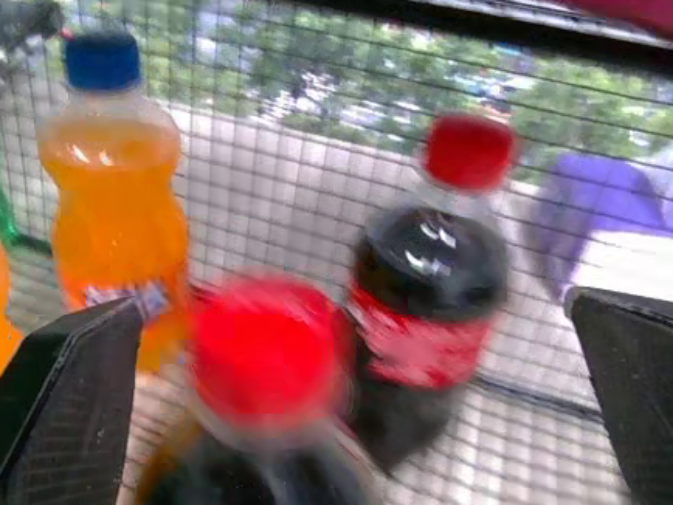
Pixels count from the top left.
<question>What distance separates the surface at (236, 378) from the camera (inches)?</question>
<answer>The surface at (236, 378) sits about 4.1 inches away.</answer>
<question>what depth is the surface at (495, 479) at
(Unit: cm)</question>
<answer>It's roughly 27.9 centimeters from the lens.</answer>
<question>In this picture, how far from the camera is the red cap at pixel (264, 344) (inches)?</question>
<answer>That's 4.3 inches.</answer>
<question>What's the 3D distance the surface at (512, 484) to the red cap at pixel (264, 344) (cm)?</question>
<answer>Close to 21.2 centimeters.</answer>
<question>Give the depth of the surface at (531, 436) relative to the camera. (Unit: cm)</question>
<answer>The depth is 30.7 centimeters.</answer>
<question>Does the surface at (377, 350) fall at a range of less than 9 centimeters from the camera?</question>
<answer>nope</answer>
